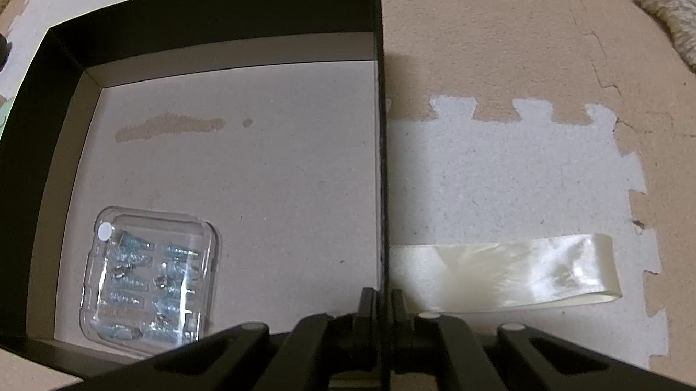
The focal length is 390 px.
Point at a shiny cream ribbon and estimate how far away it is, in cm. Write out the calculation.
Pixel: (505, 276)
Endpoints: (504, 242), (508, 310)
Size in the image = sqrt((508 - 504)^2 + (310 - 242)^2) = 68 px
Real size ≈ 3.2 cm
Depth = focal length * real size / size in the image = 390 * 3.2 / 68 = 18.4 cm
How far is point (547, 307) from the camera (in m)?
0.172
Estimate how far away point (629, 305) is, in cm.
17.2
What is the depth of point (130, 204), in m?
0.185
